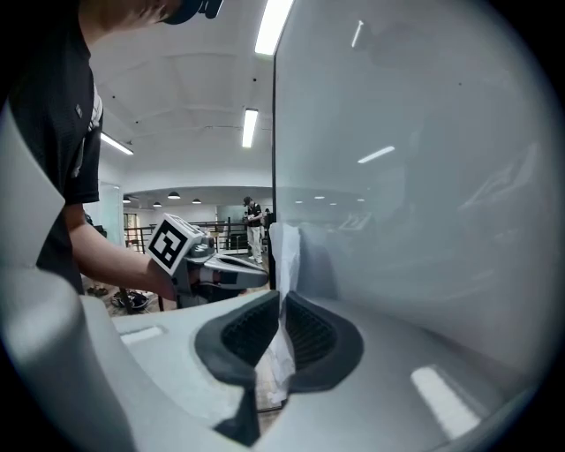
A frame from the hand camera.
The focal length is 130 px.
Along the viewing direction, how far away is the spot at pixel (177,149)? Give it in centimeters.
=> I'd say 311.2 cm.
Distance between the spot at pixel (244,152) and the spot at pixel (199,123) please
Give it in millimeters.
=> Approximately 1544 mm.
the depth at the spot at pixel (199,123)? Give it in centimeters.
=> 261.8 cm or so.
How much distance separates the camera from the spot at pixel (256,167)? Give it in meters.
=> Roughly 3.952 m.
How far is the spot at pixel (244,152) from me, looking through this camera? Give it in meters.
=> Roughly 3.755 m.
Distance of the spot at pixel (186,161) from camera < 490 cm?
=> Yes
